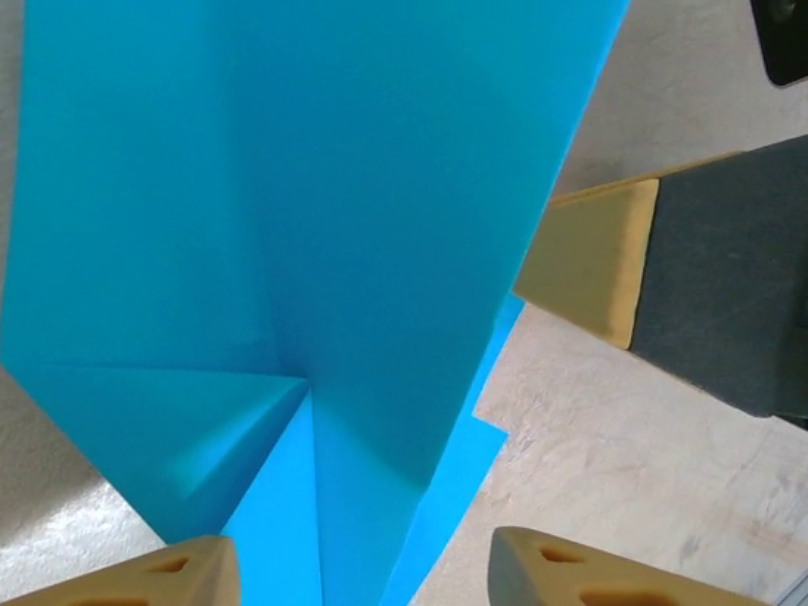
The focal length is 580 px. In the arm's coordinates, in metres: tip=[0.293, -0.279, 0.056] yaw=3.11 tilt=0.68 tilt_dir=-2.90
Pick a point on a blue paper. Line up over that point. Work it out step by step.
Blue paper: pixel (282, 193)
Spot straight below the gripper: (245, 465)
Offset right in the image ≈ -0.003 m
Offset up in the image ≈ 0.057 m
Image right, in the arm's axes = (cos(yaw), sin(yaw)) = (cos(3.11), sin(3.11)) = (-1.000, 0.032)
Image up, in the arm's axes = (-sin(yaw), cos(yaw)) = (-0.032, -1.000)
Move = offset right × image right + offset up × image up = -0.003 × (-1.000, 0.032) + 0.057 × (-0.032, -1.000) = (0.001, -0.057) m
Target = tip + move = (0.293, -0.279) + (0.001, -0.057) = (0.294, -0.336) m
Length of the move = √(0.001² + (-0.057)²) = 0.057 m
Lined up before the move (within 0.02 m)? 0.057 ≥ 0.02, so no
